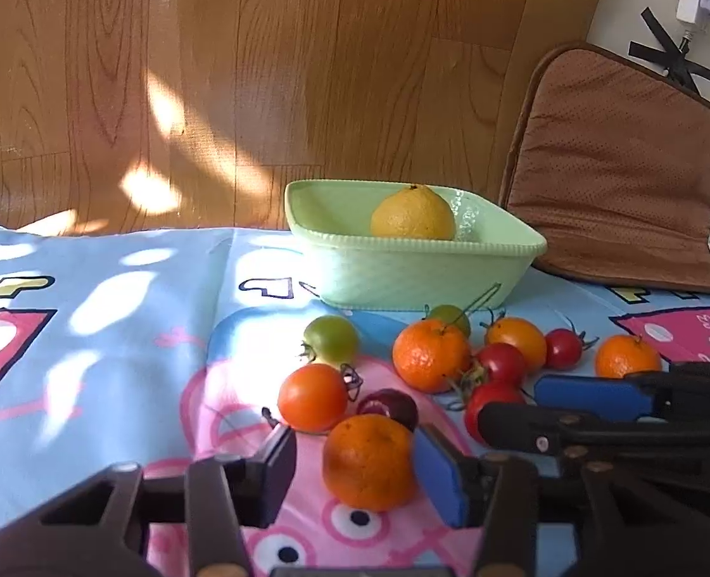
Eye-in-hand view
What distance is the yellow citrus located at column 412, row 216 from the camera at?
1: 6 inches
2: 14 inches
2
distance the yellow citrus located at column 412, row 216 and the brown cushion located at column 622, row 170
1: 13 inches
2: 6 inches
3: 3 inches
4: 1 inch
1
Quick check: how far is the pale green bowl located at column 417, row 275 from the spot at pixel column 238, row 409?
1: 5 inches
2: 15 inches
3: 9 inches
1
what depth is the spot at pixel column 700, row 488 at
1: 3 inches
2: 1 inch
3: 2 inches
1
